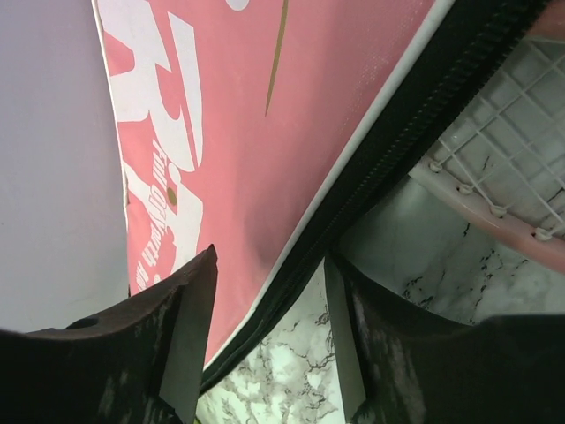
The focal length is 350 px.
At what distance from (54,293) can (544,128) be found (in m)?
0.372

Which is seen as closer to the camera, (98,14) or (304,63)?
(304,63)

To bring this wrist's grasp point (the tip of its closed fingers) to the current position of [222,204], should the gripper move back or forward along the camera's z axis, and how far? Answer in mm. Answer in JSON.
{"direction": "forward", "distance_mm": 22}

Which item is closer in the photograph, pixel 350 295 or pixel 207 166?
pixel 350 295

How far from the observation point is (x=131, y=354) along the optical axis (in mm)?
62

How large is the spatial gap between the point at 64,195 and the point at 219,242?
0.520 feet

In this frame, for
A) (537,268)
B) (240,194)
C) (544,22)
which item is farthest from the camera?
(240,194)

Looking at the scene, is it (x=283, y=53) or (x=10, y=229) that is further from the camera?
(x=10, y=229)

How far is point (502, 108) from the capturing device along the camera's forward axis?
83 millimetres

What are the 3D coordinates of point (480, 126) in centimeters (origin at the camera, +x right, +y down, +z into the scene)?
(5.0, -2.2, 8.8)

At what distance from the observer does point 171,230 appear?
0.751 ft

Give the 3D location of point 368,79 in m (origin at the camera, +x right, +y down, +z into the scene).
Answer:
(0.021, -0.034, 0.088)

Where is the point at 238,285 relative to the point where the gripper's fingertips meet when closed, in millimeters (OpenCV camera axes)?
(-18, 19, 35)

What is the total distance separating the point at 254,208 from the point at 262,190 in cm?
1.2

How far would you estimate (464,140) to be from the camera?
9.2 cm

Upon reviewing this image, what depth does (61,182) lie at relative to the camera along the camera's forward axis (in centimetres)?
25.6

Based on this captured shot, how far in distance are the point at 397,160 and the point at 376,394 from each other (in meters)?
0.060

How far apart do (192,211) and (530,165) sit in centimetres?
16.2

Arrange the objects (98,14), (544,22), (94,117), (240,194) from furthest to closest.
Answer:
(94,117)
(98,14)
(240,194)
(544,22)

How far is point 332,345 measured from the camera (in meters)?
0.174

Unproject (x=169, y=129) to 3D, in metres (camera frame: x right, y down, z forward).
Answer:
(-0.062, -0.045, 0.184)

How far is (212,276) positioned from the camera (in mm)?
131

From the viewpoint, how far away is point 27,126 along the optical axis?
8.62 inches

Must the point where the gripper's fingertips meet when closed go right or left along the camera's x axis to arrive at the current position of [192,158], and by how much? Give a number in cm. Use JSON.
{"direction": "left", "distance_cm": 4.1}

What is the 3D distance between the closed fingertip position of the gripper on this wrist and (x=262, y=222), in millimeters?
16

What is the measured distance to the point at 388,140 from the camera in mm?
92
